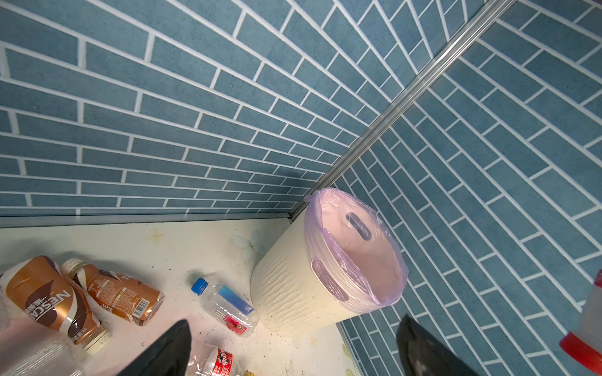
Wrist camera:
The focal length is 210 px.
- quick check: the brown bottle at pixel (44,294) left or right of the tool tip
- Left.
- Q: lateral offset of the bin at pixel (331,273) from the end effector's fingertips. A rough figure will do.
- Right by 7 cm.
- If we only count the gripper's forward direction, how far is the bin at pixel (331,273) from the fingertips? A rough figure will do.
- About 22 cm.
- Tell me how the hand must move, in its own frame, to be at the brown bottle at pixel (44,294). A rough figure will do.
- Left by 37 cm, down by 16 cm, forward by 17 cm.
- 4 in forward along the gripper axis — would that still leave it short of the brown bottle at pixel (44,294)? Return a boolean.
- True
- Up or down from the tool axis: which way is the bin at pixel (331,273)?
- Down.
